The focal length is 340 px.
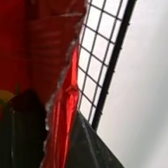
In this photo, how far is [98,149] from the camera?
0.079 meters

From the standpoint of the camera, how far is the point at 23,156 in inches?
2.74

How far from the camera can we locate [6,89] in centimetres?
9.9

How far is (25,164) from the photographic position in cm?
6.8

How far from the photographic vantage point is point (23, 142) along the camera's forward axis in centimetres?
7.2

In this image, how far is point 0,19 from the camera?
3.83 inches

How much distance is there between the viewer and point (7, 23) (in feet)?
0.319

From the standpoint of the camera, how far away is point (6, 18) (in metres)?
0.097
